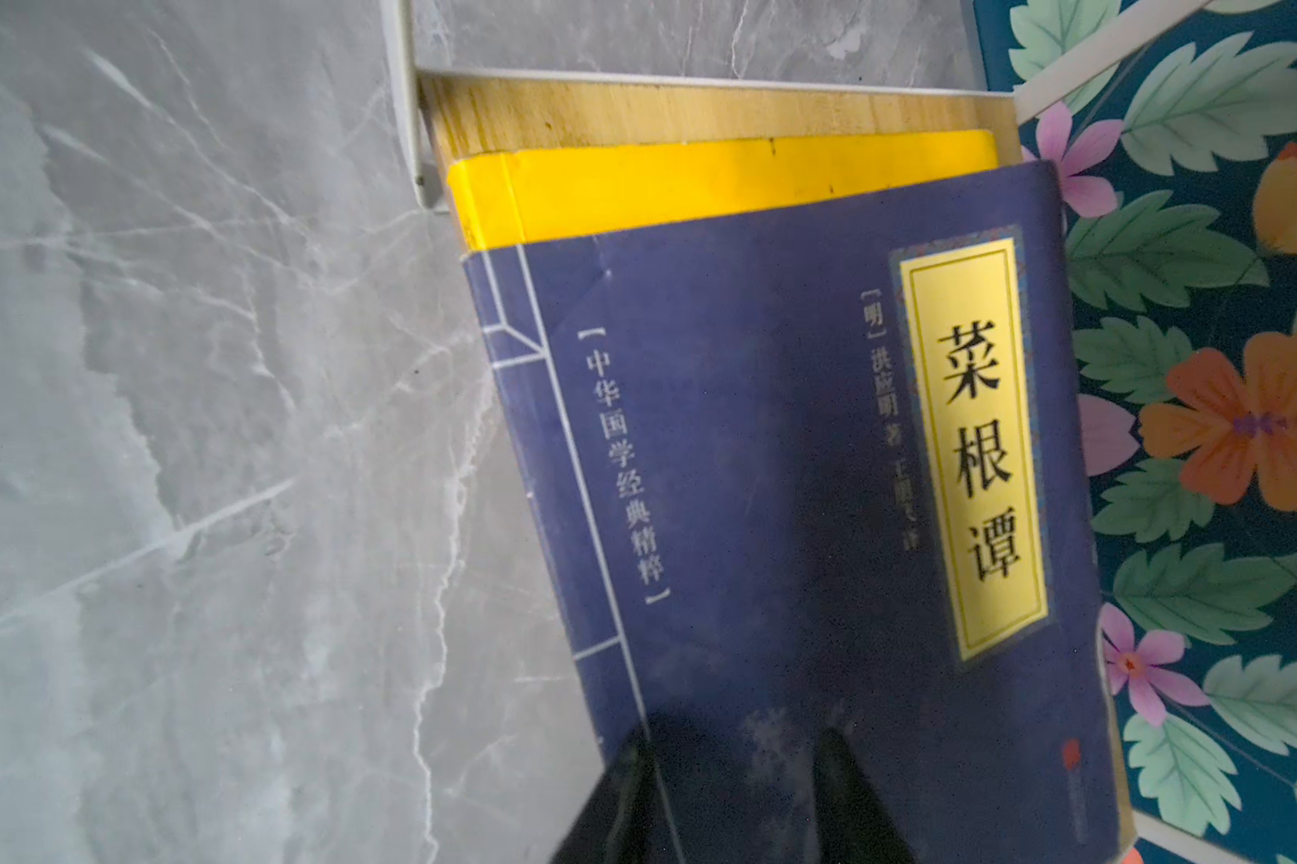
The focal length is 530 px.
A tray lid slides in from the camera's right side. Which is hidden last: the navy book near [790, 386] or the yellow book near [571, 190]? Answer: the yellow book
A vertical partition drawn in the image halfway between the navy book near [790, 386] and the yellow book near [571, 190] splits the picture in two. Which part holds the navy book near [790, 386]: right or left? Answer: right
